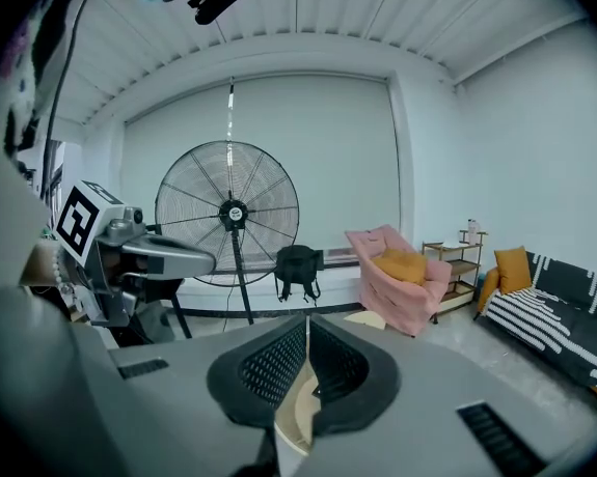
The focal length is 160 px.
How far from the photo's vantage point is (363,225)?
56.96 inches

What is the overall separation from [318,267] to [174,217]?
1.208 metres

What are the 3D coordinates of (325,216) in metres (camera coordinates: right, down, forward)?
(0.251, -0.211, 1.447)

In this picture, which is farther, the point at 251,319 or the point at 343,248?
the point at 343,248

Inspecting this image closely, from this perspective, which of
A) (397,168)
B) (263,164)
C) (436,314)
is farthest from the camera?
(397,168)

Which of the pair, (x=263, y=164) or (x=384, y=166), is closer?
(x=263, y=164)

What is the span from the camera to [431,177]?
1.159 m

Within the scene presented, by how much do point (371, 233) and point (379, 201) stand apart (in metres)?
0.419

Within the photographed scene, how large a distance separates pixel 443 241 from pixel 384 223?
681 millimetres

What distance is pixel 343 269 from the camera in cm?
156.9

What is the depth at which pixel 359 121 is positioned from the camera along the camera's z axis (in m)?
1.295

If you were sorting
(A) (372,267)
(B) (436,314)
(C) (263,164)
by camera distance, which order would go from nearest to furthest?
1. (C) (263,164)
2. (A) (372,267)
3. (B) (436,314)

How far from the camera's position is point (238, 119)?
52.27 inches

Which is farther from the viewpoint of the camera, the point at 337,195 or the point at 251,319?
the point at 337,195

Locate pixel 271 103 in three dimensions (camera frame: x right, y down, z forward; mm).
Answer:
(-294, -1361, 1294)

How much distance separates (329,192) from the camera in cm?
141.2

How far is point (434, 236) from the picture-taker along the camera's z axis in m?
1.237

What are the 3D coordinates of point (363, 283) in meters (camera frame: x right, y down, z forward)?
(0.463, 0.324, 1.037)

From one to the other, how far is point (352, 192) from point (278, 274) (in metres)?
1.018

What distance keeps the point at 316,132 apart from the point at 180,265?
5.271 ft

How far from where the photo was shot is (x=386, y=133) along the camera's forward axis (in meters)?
1.299

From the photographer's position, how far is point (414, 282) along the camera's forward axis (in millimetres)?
758

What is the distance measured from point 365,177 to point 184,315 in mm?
2390
